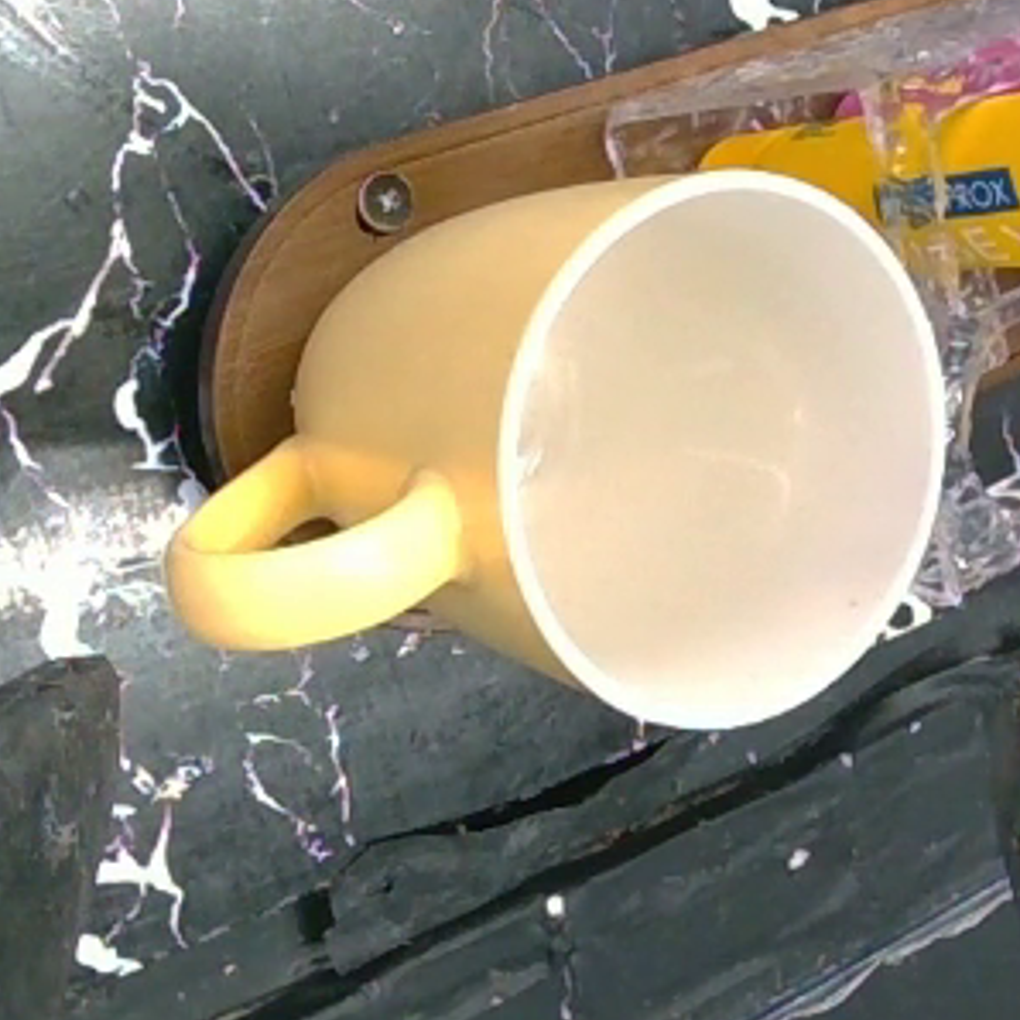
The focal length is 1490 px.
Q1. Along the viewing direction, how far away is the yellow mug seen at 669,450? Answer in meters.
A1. Seen from the camera, the yellow mug seen at 669,450 lies at a depth of 0.255 metres.

